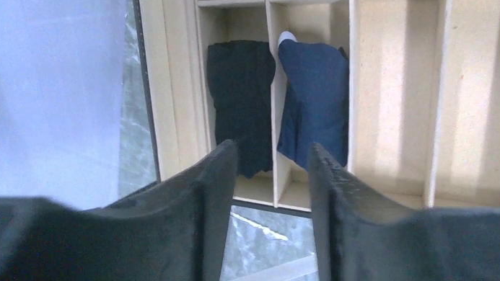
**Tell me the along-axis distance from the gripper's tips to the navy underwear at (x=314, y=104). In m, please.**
0.063 m

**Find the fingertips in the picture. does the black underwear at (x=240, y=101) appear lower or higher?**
Higher

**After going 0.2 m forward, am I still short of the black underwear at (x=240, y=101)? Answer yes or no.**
No

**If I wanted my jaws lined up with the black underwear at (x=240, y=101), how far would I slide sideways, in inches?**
1.1 in to the left

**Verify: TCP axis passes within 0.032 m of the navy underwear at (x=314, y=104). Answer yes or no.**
No

